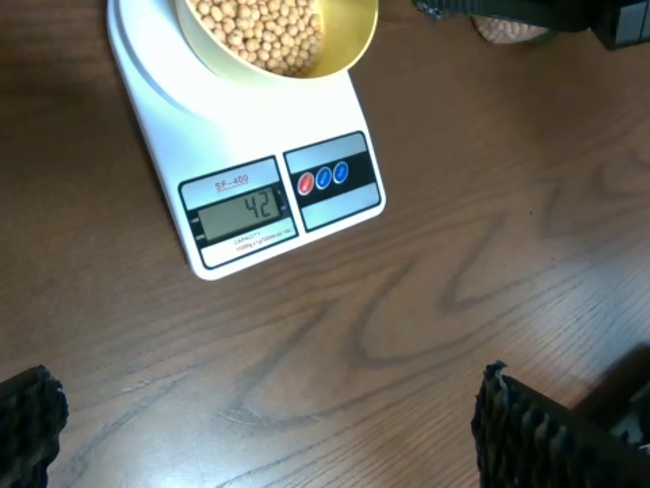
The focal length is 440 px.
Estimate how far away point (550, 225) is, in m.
0.41
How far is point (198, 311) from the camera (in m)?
0.28
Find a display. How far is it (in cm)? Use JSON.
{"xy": [237, 214], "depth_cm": 27.5}
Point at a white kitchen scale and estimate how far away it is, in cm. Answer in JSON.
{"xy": [262, 151], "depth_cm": 28.2}
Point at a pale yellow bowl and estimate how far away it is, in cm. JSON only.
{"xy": [345, 33], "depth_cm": 26.6}
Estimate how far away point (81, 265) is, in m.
0.26
